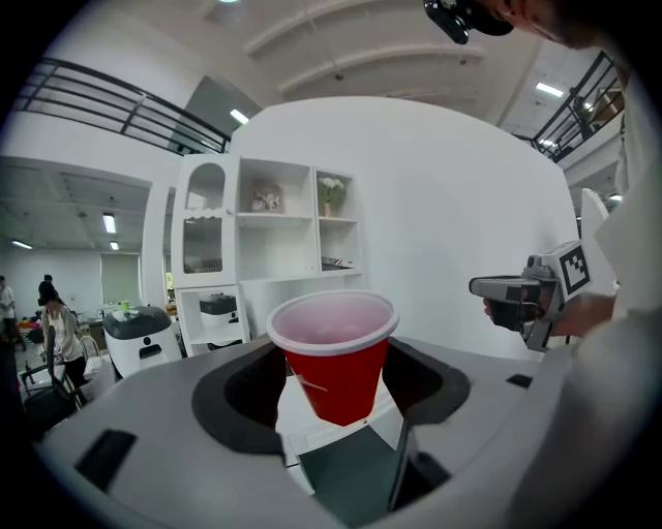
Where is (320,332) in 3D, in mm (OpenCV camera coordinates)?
(-9, 57, 120)

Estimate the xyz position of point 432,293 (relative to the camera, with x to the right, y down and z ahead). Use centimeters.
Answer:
(52.2, 16.3, 71.8)

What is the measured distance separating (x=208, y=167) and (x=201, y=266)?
1.553 ft

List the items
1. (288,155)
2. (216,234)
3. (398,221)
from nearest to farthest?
(216,234)
(398,221)
(288,155)

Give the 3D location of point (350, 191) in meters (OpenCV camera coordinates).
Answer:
(0.121, -0.472, 0.980)

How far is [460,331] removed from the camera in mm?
604

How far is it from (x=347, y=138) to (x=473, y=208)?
3.387ft

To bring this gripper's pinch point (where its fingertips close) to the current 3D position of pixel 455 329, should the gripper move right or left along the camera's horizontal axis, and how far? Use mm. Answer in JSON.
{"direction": "right", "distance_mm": 608}

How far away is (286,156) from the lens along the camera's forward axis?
1.358 meters

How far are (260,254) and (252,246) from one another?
6.7 centimetres

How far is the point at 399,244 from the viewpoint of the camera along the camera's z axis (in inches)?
33.13

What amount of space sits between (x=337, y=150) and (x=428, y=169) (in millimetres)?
745

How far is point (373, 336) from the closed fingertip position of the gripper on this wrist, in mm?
41

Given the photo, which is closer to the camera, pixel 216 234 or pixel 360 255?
pixel 216 234

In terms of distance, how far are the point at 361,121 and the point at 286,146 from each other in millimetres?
816

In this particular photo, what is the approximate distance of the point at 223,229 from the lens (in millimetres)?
607

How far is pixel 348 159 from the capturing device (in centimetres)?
104.7

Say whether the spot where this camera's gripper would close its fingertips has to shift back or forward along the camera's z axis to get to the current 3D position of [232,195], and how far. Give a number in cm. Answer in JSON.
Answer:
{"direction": "forward", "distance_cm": 51.1}

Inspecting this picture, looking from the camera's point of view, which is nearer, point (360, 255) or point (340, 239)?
point (360, 255)

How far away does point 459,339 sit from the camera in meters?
0.603

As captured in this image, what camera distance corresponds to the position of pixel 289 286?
1.397 metres

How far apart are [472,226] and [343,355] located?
0.834 meters

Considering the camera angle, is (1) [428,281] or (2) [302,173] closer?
(1) [428,281]

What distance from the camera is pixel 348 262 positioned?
0.951 metres

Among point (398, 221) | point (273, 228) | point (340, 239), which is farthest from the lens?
point (340, 239)

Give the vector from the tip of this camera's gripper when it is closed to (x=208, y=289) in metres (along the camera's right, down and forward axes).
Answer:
(-0.551, 0.067, 0.468)

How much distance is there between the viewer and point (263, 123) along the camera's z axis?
1572 mm
